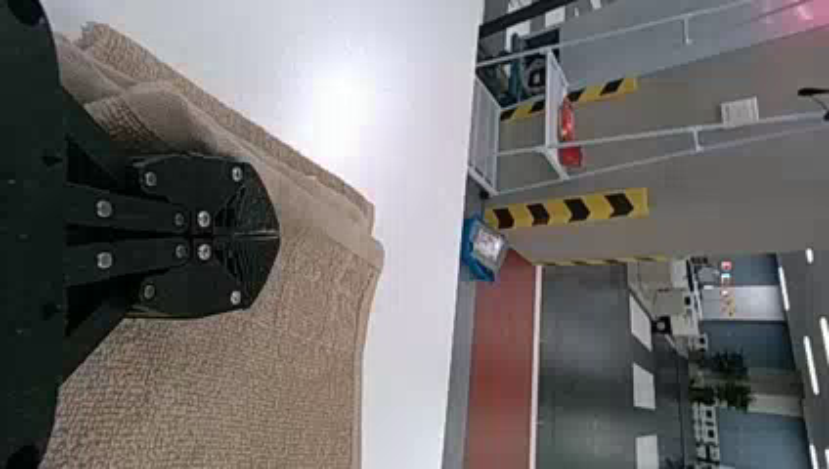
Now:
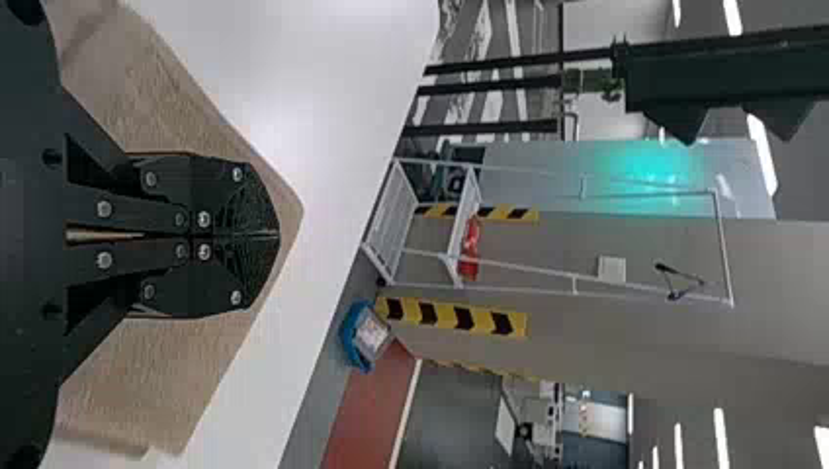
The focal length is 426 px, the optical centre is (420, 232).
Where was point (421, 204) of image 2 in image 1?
[504, 108]
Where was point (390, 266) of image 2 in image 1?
[489, 177]
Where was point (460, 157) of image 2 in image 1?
[533, 45]
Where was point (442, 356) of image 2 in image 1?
[561, 256]
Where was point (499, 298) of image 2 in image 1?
[611, 178]
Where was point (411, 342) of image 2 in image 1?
[527, 249]
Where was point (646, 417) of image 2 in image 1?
[803, 291]
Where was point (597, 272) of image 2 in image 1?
[721, 120]
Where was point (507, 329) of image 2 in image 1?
[626, 208]
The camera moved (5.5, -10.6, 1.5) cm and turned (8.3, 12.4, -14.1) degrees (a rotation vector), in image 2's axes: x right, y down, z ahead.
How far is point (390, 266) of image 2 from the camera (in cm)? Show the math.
Same point in image 1: (489, 177)
Lens distortion: small
Without the rotation = (489, 177) rotated by (-8.3, -12.4, 14.1) degrees = (400, 246)
Disparity in y = 246 - 266 = -20 px
Pixels from centre = 246 - 232 = 14 px
Depth = (focal length · move down - pixels from centre · move ahead) / disparity = (426 · (-10.6) - 14 · 1.5) / (-20) = (-4515.6 - 21) / (-20) = -4536.6 / (-20) = 226.8 cm
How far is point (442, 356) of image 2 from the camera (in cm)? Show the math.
Same point in image 1: (561, 256)
Lens distortion: small
Without the rotation = (561, 256) rotated by (-8.3, -12.4, 14.1) degrees = (450, 338)
Disparity in y = 338 - 356 = -18 px
Pixels from centre = 338 - 232 = 106 px
Depth = (focal length · move down - pixels from centre · move ahead) / disparity = (426 · (-10.6) - 106 · 1.5) / (-18) = (-4515.6 - 159) / (-18) = -4674.6 / (-18) = 259.7 cm
